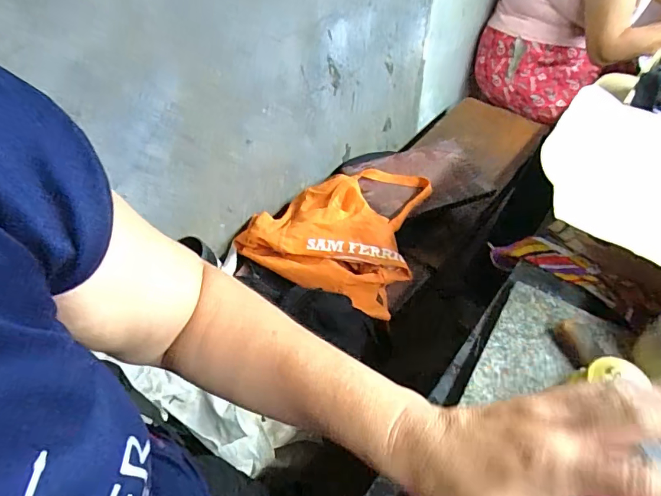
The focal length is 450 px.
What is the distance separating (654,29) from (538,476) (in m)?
1.16

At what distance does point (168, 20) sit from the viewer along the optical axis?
1.875 ft

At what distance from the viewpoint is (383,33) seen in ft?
2.92

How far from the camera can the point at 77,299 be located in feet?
0.72

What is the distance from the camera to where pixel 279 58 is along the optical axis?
737 millimetres

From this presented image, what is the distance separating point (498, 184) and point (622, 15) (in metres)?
0.49

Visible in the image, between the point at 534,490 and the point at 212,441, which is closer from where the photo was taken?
the point at 534,490

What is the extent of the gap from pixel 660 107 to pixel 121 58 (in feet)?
2.33

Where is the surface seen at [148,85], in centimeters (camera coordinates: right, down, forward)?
(-23.6, -21.2, 58.7)

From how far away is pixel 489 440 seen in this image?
0.23 metres

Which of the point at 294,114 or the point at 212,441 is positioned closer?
the point at 212,441

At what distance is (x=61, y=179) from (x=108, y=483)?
146 millimetres

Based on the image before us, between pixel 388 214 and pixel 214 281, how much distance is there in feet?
1.89

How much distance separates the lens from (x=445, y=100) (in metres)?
1.25

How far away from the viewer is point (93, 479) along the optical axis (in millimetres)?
214

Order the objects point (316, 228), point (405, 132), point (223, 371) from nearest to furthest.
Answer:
point (223, 371)
point (316, 228)
point (405, 132)

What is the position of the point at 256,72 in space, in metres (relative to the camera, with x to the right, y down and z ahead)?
(-0.117, -0.276, 0.706)

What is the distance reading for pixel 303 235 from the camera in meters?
0.80

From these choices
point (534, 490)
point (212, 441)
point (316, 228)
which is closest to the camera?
point (534, 490)

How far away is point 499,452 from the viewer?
222 millimetres

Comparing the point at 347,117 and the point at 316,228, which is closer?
the point at 316,228

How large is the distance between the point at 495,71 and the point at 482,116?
13.9 centimetres

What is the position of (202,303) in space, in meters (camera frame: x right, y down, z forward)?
(-0.091, 0.040, 0.324)
